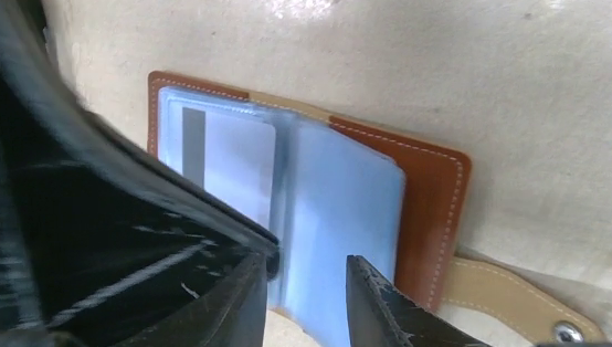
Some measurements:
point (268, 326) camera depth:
24.3 cm.
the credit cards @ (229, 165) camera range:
21.3 cm.
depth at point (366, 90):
18.6 cm.
